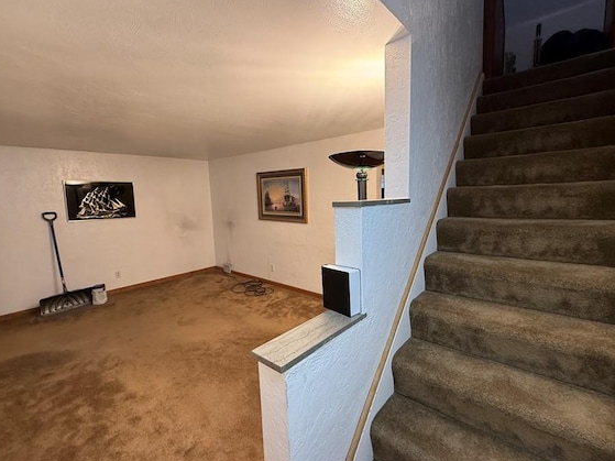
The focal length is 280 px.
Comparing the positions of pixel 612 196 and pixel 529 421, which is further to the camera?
pixel 612 196

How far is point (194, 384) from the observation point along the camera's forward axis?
6.75 feet

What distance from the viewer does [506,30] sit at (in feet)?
12.6

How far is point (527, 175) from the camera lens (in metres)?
1.72

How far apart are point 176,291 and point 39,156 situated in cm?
242

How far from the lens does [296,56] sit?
148cm

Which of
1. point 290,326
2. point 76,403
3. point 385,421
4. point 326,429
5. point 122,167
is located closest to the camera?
point 326,429

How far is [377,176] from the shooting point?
3.07m

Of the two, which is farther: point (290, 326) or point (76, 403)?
point (290, 326)

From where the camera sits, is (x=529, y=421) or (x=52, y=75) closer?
(x=529, y=421)

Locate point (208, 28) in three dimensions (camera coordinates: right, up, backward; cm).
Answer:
(-43, 88, -120)

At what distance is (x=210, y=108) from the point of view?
2.22m

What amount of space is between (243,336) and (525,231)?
8.03ft

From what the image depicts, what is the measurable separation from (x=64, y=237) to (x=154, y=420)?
322 centimetres

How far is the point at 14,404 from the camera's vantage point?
191 cm

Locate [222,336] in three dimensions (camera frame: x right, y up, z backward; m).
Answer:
(-0.85, -1.05, -2.78)

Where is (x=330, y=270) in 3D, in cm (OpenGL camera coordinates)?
(10, -16, -114)

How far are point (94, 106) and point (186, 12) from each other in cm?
147

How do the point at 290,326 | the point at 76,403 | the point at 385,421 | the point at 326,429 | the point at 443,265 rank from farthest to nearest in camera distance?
1. the point at 290,326
2. the point at 76,403
3. the point at 443,265
4. the point at 385,421
5. the point at 326,429

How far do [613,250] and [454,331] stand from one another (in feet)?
2.58

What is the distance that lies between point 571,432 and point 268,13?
6.14 ft

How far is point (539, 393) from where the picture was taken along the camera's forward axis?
105cm

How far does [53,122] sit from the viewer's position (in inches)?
95.4
